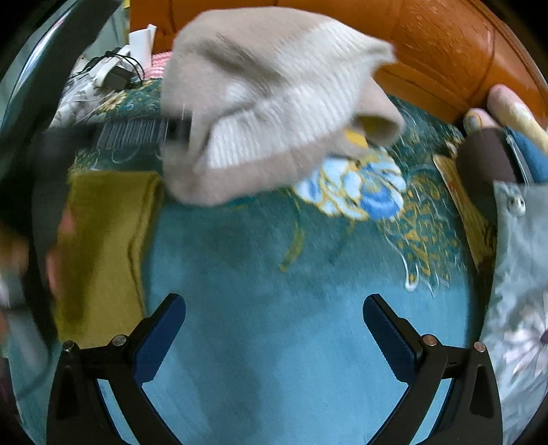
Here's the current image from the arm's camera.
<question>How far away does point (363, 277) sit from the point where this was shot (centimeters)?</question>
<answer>21.1</answer>
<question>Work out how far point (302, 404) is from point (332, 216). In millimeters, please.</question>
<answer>208</answer>
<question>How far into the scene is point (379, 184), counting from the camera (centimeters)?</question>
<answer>27.4</answer>
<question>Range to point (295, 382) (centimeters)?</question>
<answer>15.9</answer>
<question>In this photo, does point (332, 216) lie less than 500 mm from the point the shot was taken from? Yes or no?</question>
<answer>yes</answer>
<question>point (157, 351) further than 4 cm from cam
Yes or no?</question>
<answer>yes</answer>
